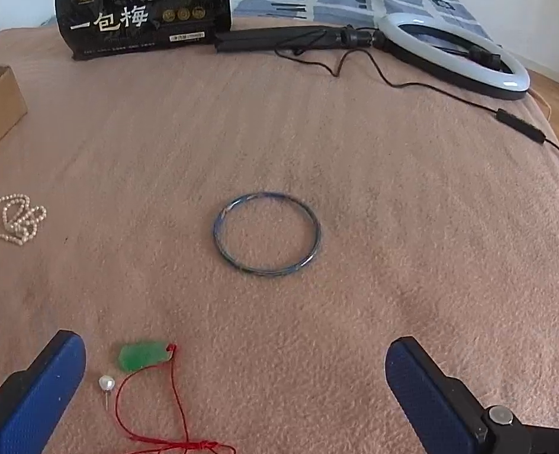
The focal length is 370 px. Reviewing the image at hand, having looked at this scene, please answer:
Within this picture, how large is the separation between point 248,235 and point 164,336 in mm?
86

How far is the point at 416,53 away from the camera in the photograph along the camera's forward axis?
0.412 meters

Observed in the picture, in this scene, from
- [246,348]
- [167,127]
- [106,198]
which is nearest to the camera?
[246,348]

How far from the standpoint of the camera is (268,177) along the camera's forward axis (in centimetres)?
27.8

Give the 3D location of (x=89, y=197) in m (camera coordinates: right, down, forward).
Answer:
(-0.148, -0.023, 0.257)

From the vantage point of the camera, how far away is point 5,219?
23.6 cm

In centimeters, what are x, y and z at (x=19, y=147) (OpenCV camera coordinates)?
(-26.4, -8.4, 29.8)

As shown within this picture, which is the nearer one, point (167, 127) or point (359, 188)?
point (359, 188)

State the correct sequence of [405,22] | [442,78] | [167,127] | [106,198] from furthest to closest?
[405,22] → [442,78] → [167,127] → [106,198]

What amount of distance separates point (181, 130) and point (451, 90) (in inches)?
12.86

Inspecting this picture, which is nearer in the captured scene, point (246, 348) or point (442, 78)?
point (246, 348)

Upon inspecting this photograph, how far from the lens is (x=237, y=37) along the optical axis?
0.403m

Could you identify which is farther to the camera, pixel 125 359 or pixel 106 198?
pixel 106 198

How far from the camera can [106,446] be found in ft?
0.493

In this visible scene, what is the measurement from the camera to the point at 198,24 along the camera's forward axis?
0.411 meters

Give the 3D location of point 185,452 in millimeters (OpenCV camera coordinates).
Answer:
(-44, 114, 154)

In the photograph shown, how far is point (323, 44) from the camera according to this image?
1.405 feet

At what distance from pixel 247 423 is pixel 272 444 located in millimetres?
18

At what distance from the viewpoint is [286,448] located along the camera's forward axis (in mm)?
161

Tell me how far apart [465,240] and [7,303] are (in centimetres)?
33.2

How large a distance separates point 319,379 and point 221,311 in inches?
2.71

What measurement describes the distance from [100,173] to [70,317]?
131 mm

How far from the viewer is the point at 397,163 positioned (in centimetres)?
29.9
